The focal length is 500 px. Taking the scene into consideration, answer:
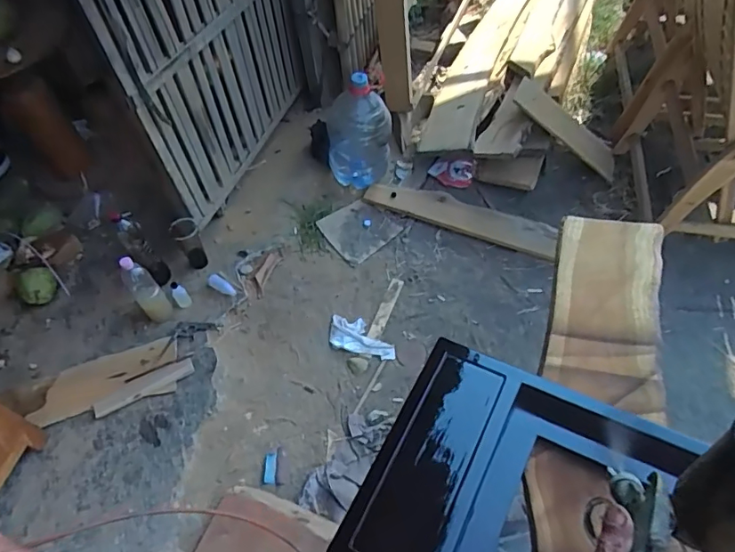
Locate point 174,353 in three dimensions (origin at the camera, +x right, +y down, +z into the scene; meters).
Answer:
(-0.562, 0.227, 1.463)

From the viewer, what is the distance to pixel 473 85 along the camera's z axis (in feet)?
6.656

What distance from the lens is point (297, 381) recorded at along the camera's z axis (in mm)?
1486

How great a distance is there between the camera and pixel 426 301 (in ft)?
5.417

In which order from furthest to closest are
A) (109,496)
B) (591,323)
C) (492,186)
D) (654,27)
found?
(654,27), (492,186), (109,496), (591,323)

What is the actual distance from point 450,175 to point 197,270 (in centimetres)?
100.0

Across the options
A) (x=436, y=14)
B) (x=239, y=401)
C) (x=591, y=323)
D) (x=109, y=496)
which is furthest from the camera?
(x=436, y=14)

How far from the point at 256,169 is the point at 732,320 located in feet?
5.382

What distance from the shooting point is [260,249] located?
1683mm

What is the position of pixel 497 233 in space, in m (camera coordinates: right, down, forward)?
(0.458, -0.149, 1.763)

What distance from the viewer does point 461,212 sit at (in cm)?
181.5

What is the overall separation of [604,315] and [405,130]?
1.453 m

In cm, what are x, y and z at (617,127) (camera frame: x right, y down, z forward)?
(95.2, -56.5, 191.3)

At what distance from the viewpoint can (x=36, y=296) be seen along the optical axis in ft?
5.007

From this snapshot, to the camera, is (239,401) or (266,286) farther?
(266,286)

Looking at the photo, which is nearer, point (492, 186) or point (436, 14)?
point (492, 186)

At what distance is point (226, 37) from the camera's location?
1.551m

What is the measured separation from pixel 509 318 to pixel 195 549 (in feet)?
3.531

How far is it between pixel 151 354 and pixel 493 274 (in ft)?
3.620

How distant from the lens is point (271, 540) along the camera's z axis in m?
1.192

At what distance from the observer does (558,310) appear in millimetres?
743

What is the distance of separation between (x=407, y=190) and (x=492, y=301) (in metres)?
0.539

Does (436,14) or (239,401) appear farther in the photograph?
(436,14)
